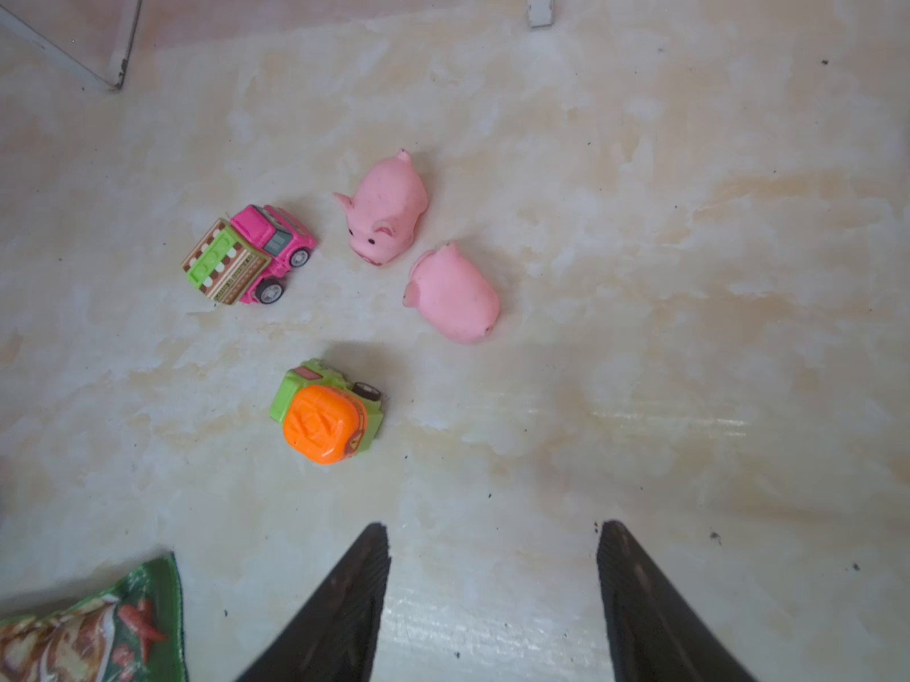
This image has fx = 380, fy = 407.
Is the soft pink pig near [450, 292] the wrong answer to 'which is more to the left in this image, the soft pink pig or the pink truck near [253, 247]?' Answer: yes
Counting everything to the gripper's left as seen by the camera, is the pink truck one of the things counted? Answer: yes
